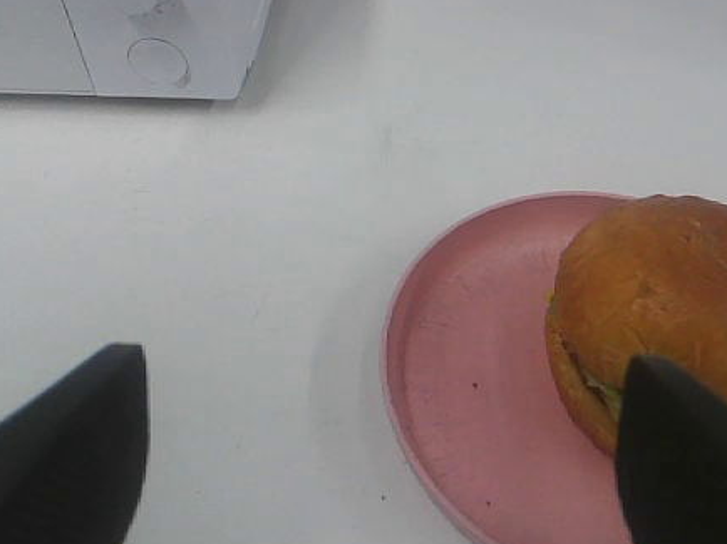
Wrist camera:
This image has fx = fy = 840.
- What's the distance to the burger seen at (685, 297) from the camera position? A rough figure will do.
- roughly 31 centimetres
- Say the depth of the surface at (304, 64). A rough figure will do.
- roughly 56 centimetres
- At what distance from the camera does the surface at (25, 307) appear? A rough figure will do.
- roughly 45 centimetres
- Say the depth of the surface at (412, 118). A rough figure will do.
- roughly 53 centimetres
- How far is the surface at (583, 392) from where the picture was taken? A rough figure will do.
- roughly 37 centimetres
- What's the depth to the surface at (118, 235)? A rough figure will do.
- roughly 48 centimetres
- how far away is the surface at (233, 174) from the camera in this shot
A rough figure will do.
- roughly 50 centimetres
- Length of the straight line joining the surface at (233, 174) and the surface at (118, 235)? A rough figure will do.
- roughly 7 centimetres
